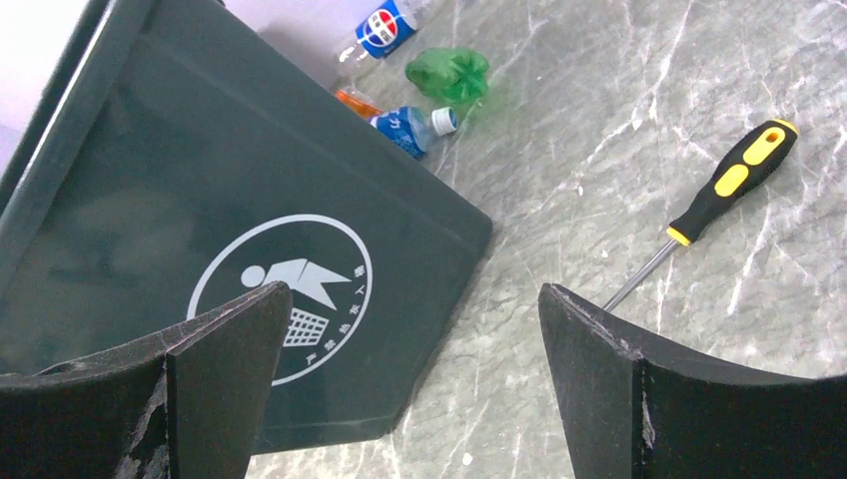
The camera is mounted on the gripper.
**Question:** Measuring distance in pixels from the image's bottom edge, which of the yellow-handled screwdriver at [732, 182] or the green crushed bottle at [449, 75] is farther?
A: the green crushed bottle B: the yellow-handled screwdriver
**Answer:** A

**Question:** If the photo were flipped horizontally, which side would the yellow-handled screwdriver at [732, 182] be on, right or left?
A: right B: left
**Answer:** B

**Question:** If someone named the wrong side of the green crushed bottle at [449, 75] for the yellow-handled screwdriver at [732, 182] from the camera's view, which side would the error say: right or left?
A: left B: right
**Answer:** A

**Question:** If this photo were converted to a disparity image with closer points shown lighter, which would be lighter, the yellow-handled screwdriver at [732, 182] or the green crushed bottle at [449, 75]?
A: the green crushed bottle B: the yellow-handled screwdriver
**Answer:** B

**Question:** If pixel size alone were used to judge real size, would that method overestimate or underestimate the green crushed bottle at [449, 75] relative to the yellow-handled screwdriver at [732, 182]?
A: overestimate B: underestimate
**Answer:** B

